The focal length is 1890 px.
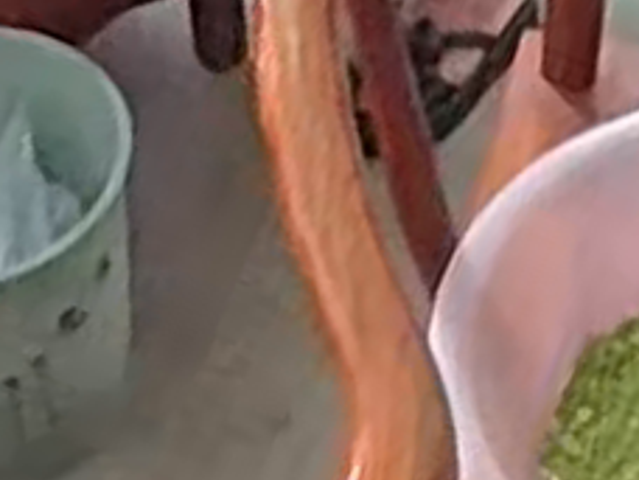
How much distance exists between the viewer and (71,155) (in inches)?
51.58

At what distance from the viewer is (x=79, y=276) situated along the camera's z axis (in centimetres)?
122.5

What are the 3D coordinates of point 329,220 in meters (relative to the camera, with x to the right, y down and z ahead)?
(0.003, -0.006, 0.618)

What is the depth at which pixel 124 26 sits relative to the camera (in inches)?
55.55

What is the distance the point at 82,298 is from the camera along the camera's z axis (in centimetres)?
123.7

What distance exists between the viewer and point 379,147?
0.817m

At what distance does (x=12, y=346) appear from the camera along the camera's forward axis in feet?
4.023

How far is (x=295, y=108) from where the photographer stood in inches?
25.01

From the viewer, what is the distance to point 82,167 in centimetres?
131.1

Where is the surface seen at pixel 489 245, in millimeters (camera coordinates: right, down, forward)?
(74, 2, 825)

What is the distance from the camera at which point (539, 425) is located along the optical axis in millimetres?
867
